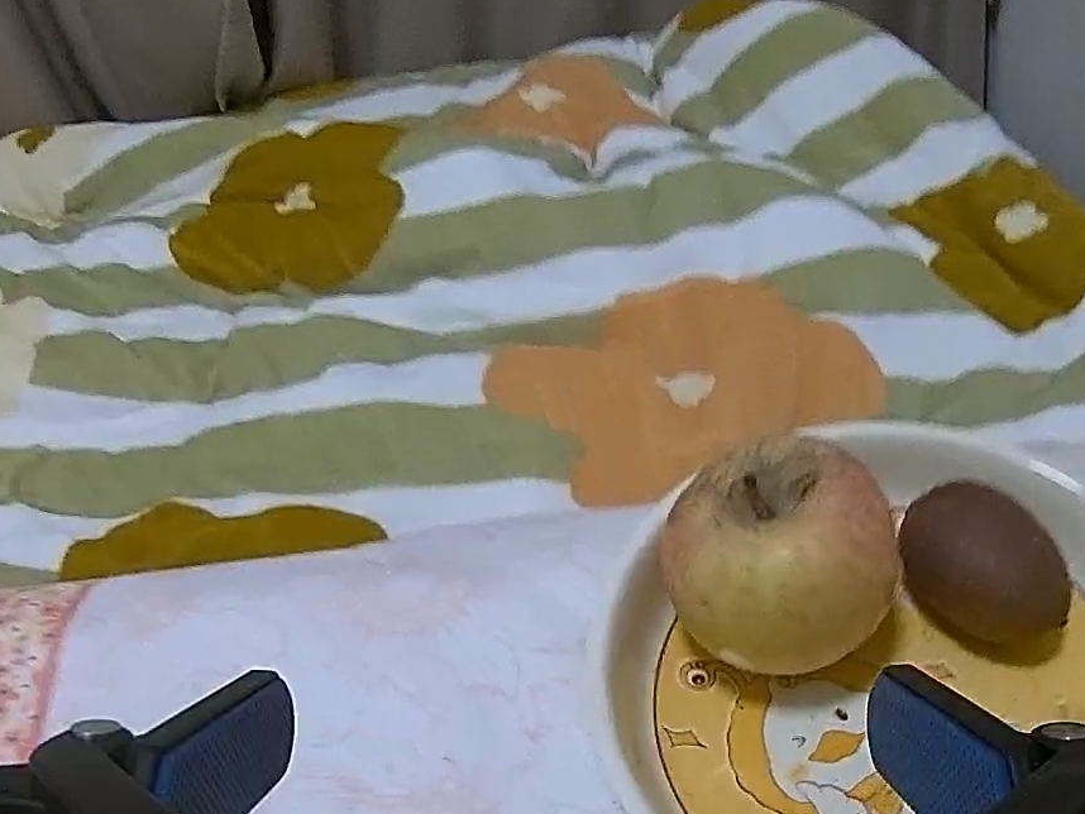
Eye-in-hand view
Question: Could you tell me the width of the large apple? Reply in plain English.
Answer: Probably around 6.9 cm.

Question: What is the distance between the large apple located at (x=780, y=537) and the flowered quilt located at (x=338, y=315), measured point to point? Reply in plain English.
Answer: That's roughly 60.8 cm.

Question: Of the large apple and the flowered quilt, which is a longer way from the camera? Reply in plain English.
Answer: The flowered quilt is further.

